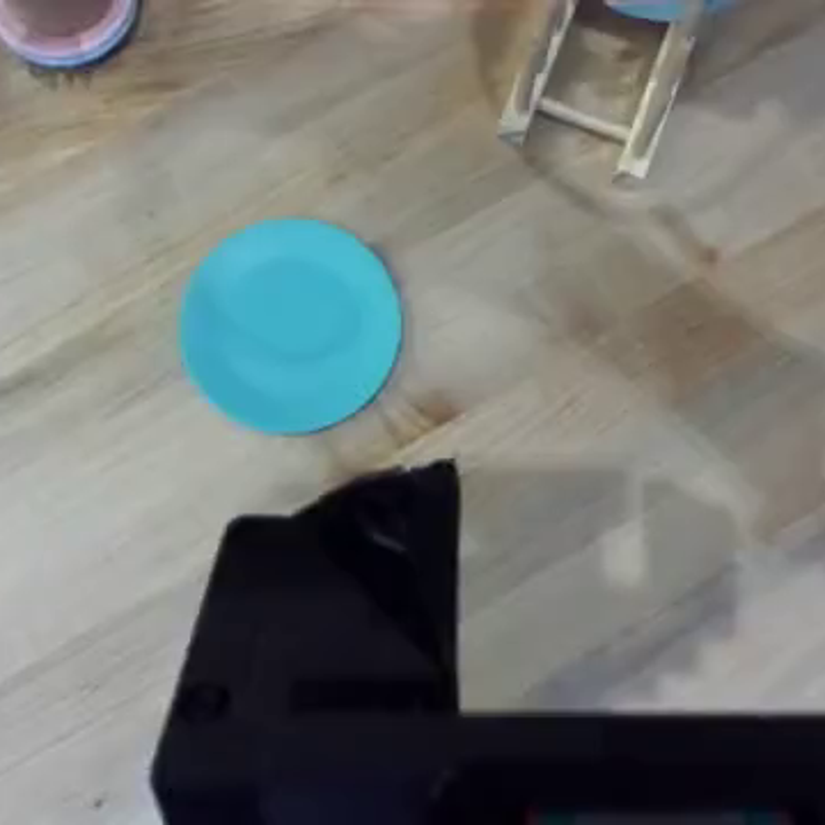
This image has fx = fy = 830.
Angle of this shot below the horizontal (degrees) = 81
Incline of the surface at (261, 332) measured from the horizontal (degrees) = 1
